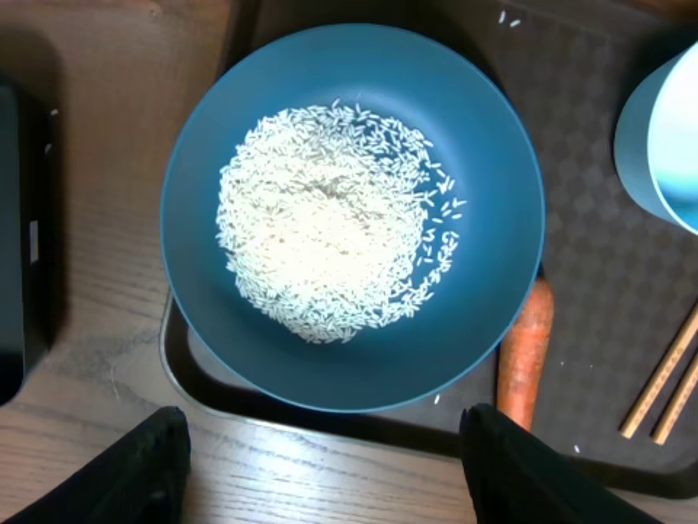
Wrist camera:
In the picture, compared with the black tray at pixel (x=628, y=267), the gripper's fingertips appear lower.
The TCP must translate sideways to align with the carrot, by 122 mm right.
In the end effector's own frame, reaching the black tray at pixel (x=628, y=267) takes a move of 201 mm right, 68 mm down and 208 mm forward.
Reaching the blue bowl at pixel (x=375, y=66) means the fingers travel 27 mm right, 55 mm up and 208 mm forward.
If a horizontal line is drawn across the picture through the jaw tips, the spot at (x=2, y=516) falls below it.
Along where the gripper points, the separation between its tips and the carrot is 169 mm.
